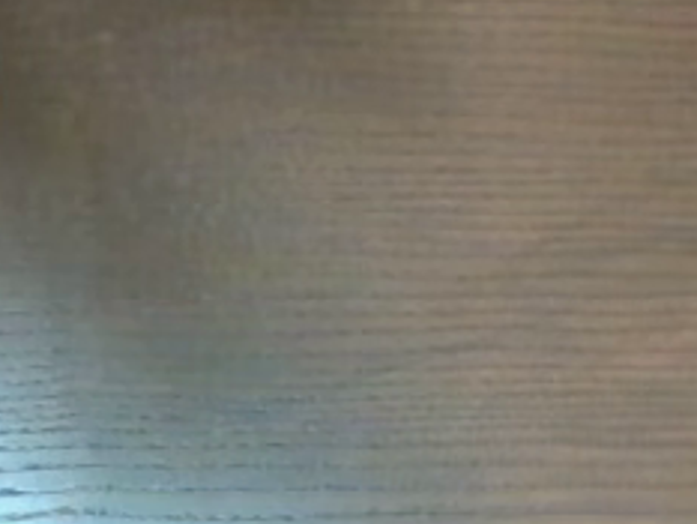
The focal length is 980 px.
larger camera distance the spot at pixel (608,324) or the spot at pixel (79,471): The spot at pixel (608,324)
depth reading for the spot at pixel (201,405): 232 mm
camera-to-spot at pixel (560,381) distance: 261 mm
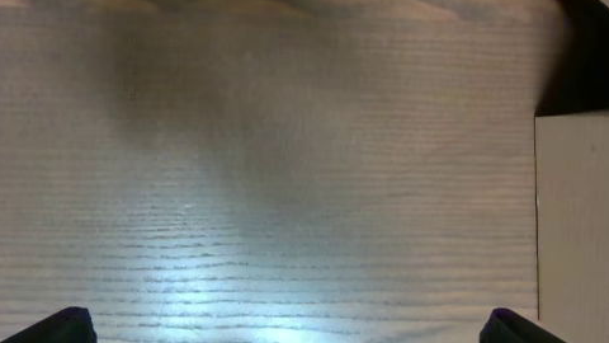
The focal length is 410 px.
larger camera distance the spot at pixel (529,287) or the spot at pixel (71,75): The spot at pixel (529,287)
depth reading for the spot at pixel (378,12): 227 mm
camera-to-spot at pixel (482,200) distance: 252 mm
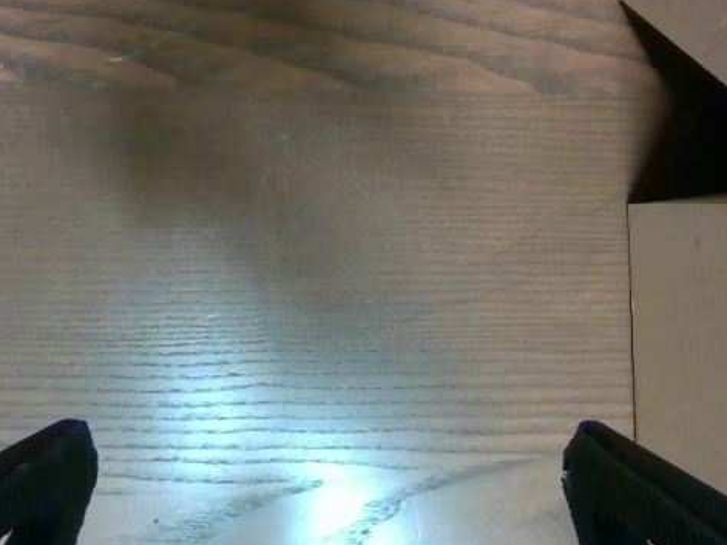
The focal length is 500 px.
depth reading for the spot at pixel (363,186): 227 mm
camera-to-spot at pixel (574,338) distance: 261 mm
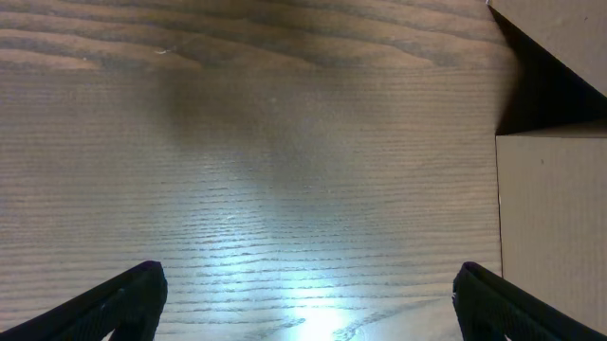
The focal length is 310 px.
depth reading for the spot at pixel (94,229): 197 mm
camera-to-spot at pixel (262,315) distance: 224 mm
